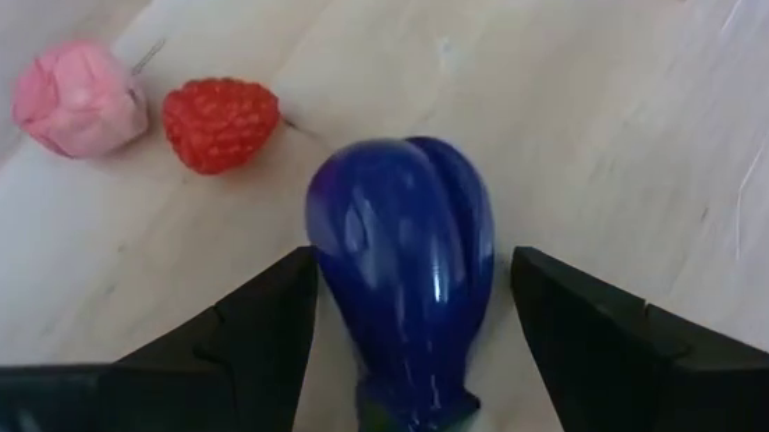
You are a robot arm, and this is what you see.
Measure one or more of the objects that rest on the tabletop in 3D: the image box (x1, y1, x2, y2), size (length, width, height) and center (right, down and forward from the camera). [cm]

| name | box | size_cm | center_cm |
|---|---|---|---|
| pink ball | [13, 42, 148, 159] | [2.6, 2.2, 2.2] | [-7.2, -2.6, 11.1] |
| red raspberry | [163, 78, 280, 174] | [2.4, 2.0, 1.9] | [-3.7, -2.0, 11.0] |

